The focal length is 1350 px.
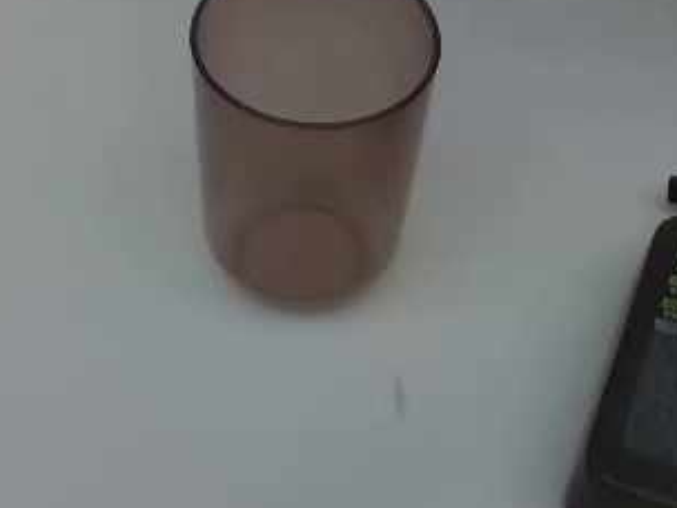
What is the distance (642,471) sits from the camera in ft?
1.221

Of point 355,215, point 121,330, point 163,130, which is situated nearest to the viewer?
point 355,215

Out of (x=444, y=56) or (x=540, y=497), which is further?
(x=444, y=56)

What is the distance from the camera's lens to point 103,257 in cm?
44.4

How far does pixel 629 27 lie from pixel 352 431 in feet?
0.677

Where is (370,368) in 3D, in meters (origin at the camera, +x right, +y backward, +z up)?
(0.010, -0.427, -0.036)

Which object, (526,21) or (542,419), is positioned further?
(526,21)

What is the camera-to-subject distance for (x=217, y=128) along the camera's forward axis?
0.372 meters

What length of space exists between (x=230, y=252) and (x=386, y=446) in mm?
77

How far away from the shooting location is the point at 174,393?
16.42 inches

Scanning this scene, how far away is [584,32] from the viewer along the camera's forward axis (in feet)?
1.699

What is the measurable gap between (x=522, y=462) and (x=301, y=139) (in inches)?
5.00

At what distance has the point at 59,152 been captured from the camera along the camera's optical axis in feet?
1.535

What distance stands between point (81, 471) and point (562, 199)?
0.189 meters

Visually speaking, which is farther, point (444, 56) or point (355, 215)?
point (444, 56)

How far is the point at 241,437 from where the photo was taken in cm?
41.0

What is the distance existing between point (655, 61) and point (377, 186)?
17.3 centimetres

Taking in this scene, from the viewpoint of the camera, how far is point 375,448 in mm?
411

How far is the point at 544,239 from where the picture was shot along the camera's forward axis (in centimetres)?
46.1

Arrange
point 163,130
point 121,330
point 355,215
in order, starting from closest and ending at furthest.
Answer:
point 355,215, point 121,330, point 163,130

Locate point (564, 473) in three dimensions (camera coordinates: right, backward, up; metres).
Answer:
(0.068, -0.411, -0.066)

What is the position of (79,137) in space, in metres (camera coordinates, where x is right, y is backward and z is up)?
(-0.091, -0.473, 0.041)

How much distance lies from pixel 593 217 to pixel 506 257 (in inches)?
1.43
